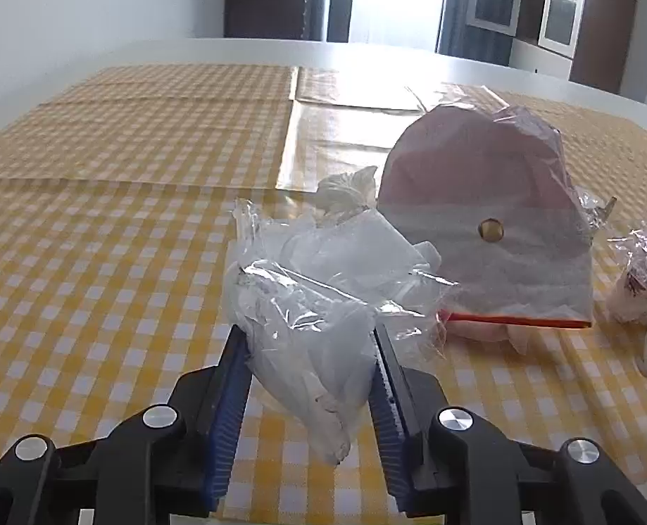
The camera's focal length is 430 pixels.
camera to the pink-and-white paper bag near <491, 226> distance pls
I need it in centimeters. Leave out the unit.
23.4
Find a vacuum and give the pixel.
no vacuum in this image
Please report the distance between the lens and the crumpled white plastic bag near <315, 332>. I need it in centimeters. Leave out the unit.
10.5
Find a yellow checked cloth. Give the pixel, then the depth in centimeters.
<55, 262>, 25.4 centimeters
